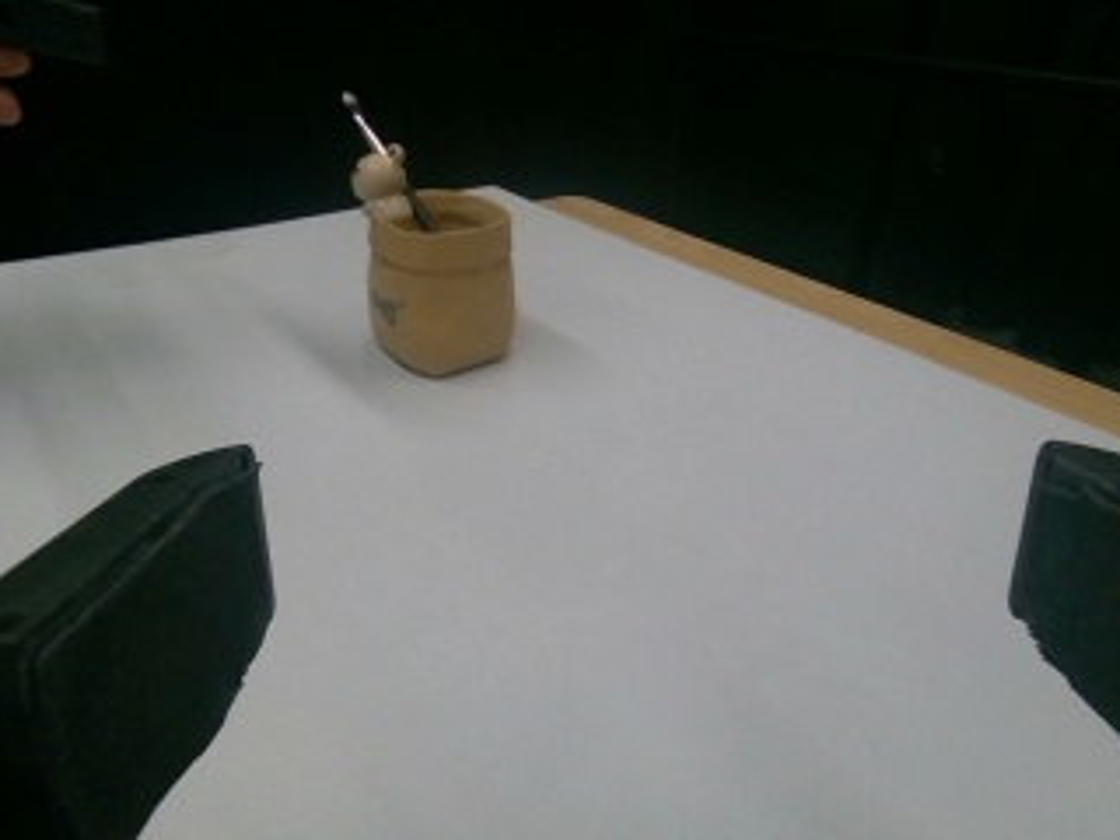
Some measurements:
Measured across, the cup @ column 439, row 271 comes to 74 mm.
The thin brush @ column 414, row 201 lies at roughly 401 mm from the camera.
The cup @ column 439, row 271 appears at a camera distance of 369 mm.
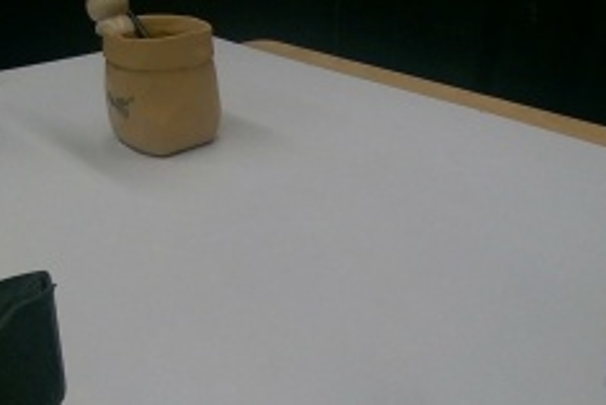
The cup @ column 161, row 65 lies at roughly 350 mm from the camera.
